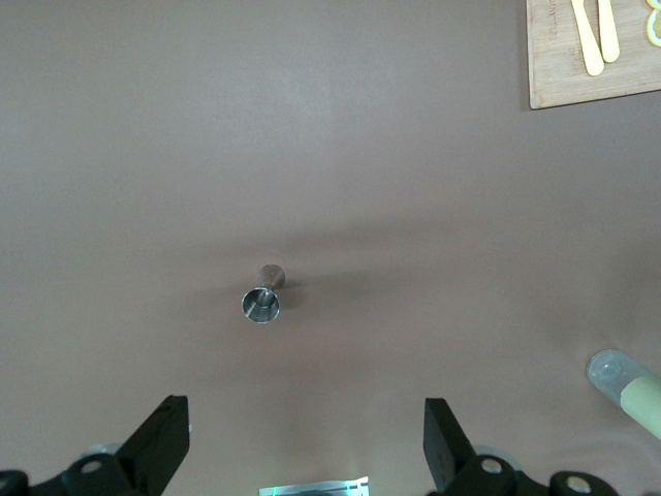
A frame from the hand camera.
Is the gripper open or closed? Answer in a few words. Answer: It is open
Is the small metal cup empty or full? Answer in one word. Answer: Empty
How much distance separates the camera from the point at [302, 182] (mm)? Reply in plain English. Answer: It's 579 mm away.
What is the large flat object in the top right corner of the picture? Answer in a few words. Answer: A wooden cutting board
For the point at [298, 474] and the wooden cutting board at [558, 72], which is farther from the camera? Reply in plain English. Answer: The point at [298, 474] is further away.
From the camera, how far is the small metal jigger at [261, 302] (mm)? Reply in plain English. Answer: Approximately 520 mm.
